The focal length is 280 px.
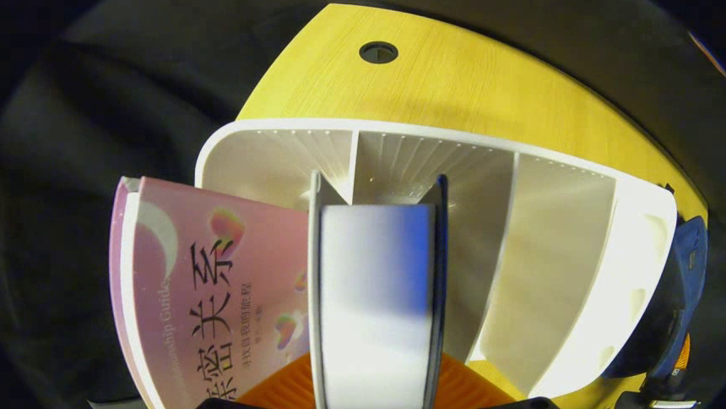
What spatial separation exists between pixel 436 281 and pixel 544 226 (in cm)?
20.0

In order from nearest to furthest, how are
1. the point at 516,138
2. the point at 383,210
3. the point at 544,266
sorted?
the point at 383,210 < the point at 544,266 < the point at 516,138

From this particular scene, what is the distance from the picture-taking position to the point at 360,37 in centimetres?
29.9

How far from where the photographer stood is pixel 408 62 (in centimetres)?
29.7

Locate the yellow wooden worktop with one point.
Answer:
(460, 87)

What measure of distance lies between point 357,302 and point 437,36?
391mm

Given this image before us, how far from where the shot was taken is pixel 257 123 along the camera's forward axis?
12.0 cm

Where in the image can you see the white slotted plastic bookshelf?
(560, 264)

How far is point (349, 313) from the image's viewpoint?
68mm

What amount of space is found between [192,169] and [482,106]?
0.618m

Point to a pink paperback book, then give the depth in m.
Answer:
[206, 290], 0.101 m

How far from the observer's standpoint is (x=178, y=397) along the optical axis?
2.73 inches

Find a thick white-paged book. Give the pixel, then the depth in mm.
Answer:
(375, 331), 66 mm

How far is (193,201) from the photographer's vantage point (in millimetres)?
93

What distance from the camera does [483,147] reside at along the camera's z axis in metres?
0.123

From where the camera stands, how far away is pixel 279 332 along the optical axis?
0.157m

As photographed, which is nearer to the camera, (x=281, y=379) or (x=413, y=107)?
(x=281, y=379)

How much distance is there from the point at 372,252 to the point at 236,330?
10.5 centimetres

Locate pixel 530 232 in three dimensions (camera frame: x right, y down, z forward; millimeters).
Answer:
(164, 27, 227)

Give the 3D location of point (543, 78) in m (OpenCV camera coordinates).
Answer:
(0.260, -0.227, 0.296)

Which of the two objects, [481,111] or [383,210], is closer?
[383,210]
